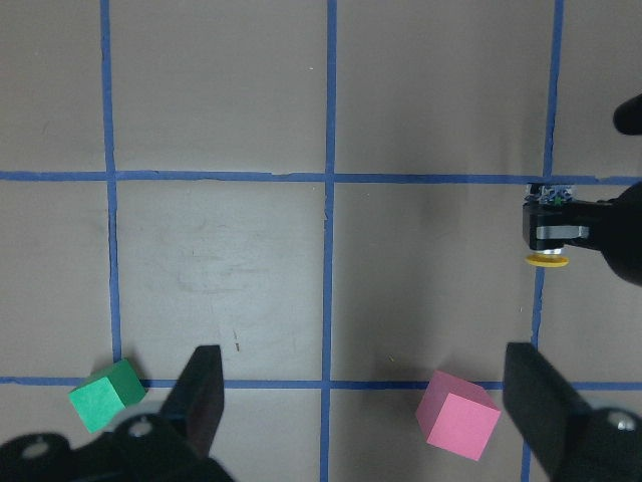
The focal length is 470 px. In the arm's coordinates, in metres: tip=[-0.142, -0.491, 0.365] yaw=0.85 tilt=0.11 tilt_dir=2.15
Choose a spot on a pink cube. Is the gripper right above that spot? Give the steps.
Pink cube: at (457, 416)
Spot straight below the gripper: (337, 242)
Offset right in the picture: about 0.119 m
Offset up in the picture: about -0.175 m
Picture right, in the arm's axes = (cos(yaw), sin(yaw)) = (cos(0.85), sin(0.85)) = (0.660, 0.751)
Picture up, in the arm's axes = (-sin(yaw), cos(yaw)) = (-0.751, 0.660)
Move = offset right * picture right + offset up * picture up = 0.119 * (0.660, 0.751) + (-0.175) * (-0.751, 0.660) = (0.210, -0.026) m
Goal = tip + move = (-0.142, -0.491) + (0.210, -0.026) = (0.068, -0.517) m
Length of the move = sqrt(0.210^2 + (-0.026)^2) = 0.212 m
Lined up (within 0.02 m)? 0.212 >= 0.02, so no
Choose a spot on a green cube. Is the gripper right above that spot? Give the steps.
Green cube: at (112, 389)
Spot straight below the gripper: (337, 242)
Offset right in the picture: about -0.235 m
Offset up in the picture: about -0.143 m
Picture right, in the arm's axes = (cos(yaw), sin(yaw)) = (cos(0.85), sin(0.85)) = (0.660, 0.751)
Picture up, in the arm's axes = (-sin(yaw), cos(yaw)) = (-0.751, 0.660)
Move = offset right * picture right + offset up * picture up = -0.235 * (0.660, 0.751) + (-0.143) * (-0.751, 0.660) = (-0.048, -0.271) m
Goal = tip + move = (-0.142, -0.491) + (-0.048, -0.271) = (-0.190, -0.762) m
Length of the move = sqrt((-0.048)^2 + (-0.271)^2) = 0.275 m
Lined up (within 0.02 m)? 0.275 >= 0.02, so no
